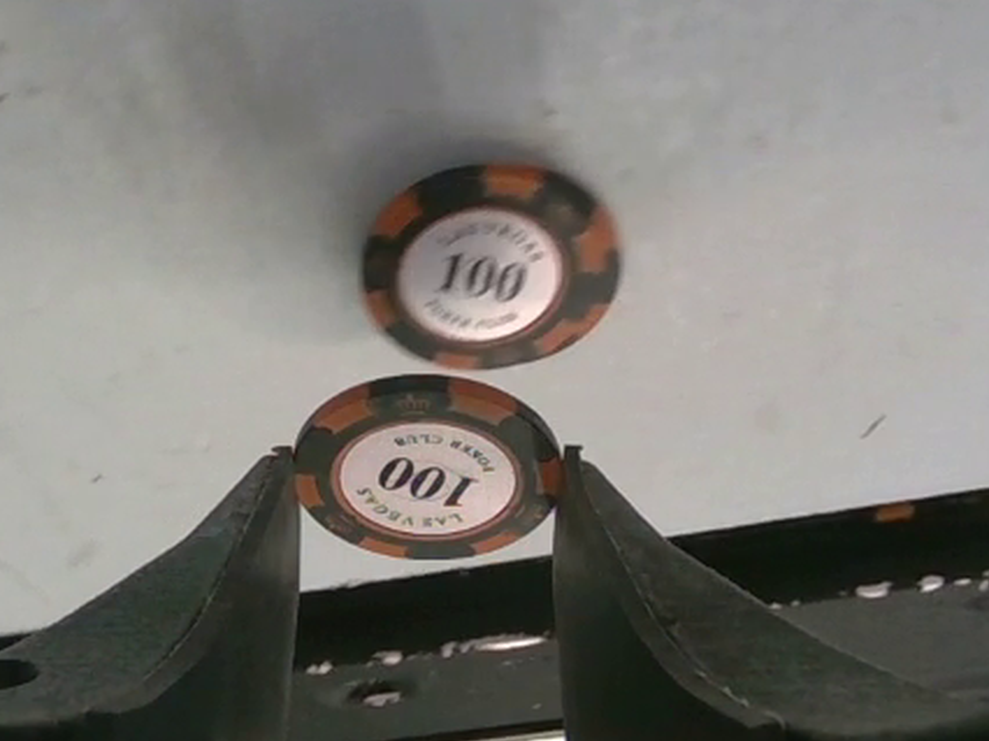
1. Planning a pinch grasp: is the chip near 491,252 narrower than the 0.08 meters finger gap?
yes
